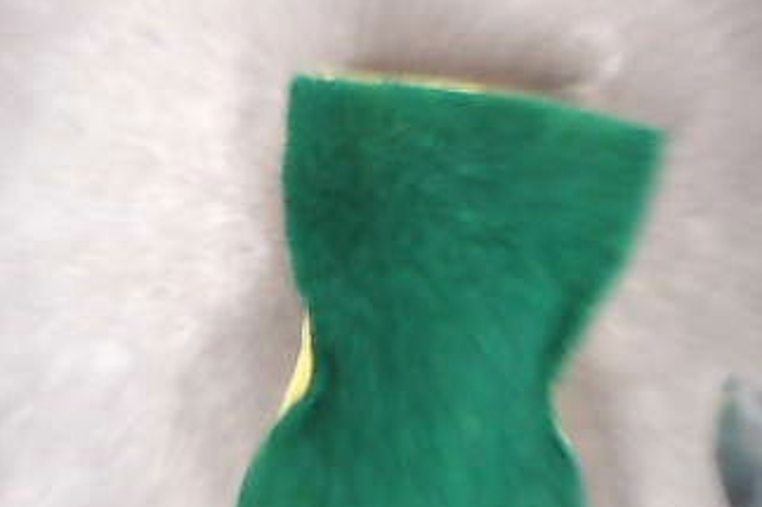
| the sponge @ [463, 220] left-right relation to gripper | right |
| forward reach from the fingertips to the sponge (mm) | 49 |
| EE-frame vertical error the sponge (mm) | 5 up |
